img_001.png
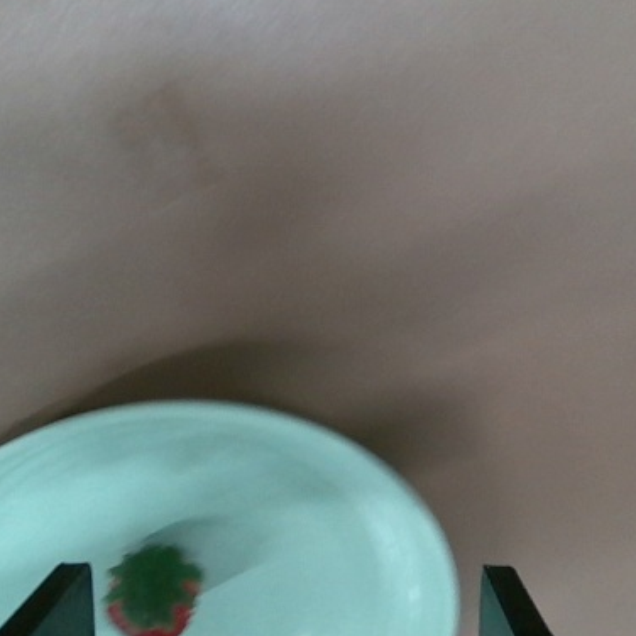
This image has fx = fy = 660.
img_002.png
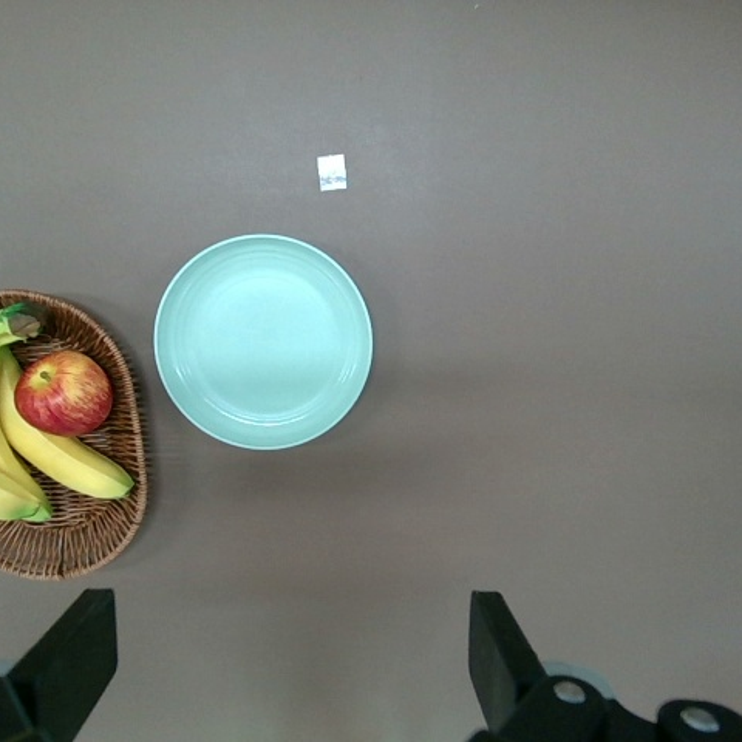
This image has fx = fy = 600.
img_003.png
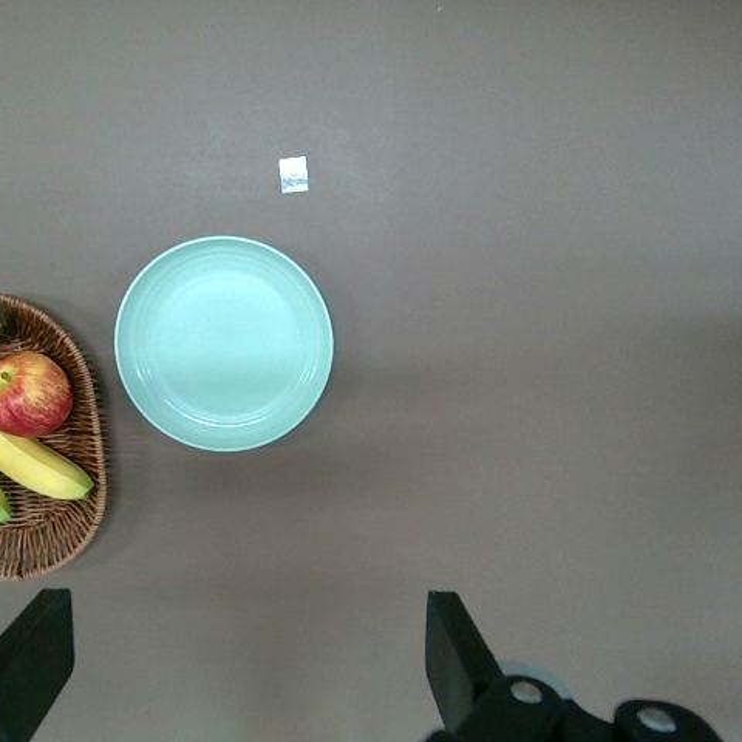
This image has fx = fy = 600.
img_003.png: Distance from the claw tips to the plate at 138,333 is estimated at 42 cm.
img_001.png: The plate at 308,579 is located 9 cm from the end effector's fingertips.
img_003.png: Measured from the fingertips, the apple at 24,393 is 40 cm away.
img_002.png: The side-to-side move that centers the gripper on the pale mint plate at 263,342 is 6 cm to the left.
